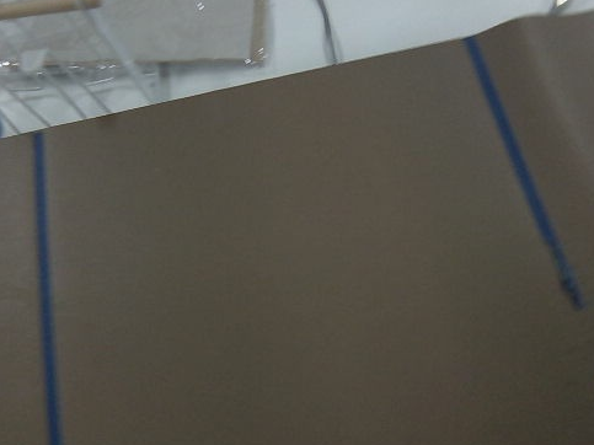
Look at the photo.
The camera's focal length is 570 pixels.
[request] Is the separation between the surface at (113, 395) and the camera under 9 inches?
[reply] No.
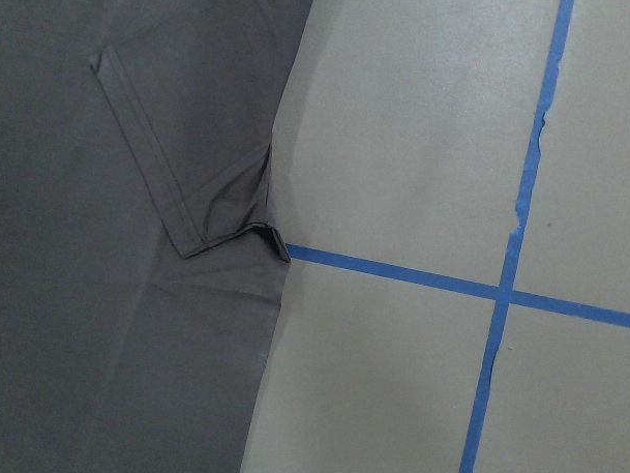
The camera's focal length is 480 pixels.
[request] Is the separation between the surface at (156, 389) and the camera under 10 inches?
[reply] No.
